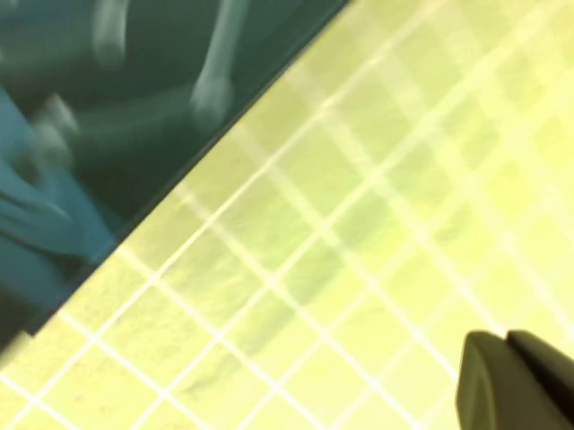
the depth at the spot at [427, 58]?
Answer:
11.6 inches
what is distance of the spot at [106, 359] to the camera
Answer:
10.8 inches
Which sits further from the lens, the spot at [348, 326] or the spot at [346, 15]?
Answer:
the spot at [348, 326]
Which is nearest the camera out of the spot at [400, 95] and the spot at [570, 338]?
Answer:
the spot at [400, 95]
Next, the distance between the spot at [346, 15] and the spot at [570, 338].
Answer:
10.5 inches
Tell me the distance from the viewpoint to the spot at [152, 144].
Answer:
9.9 inches
